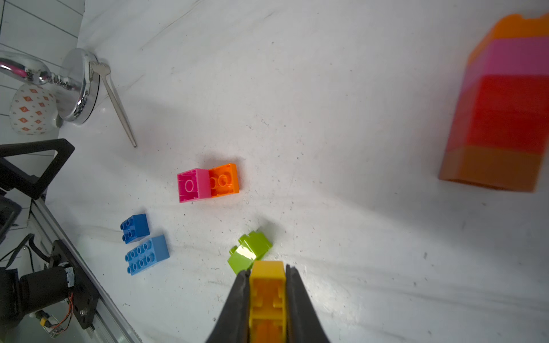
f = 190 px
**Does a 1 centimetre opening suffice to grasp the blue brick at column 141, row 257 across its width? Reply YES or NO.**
NO.

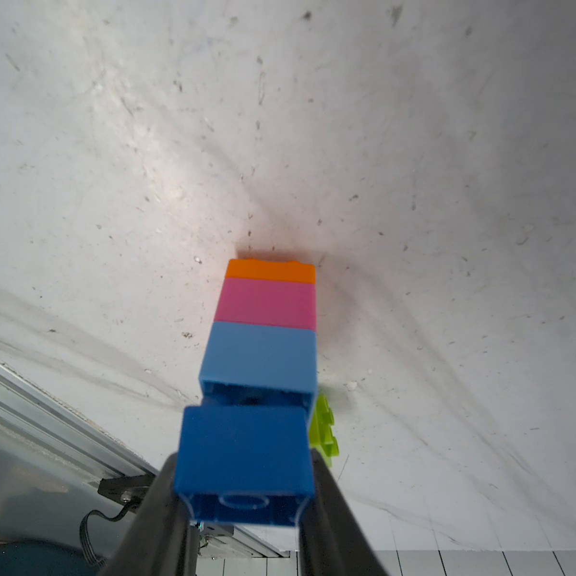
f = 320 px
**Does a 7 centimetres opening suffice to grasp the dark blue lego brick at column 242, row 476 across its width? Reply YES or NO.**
YES.

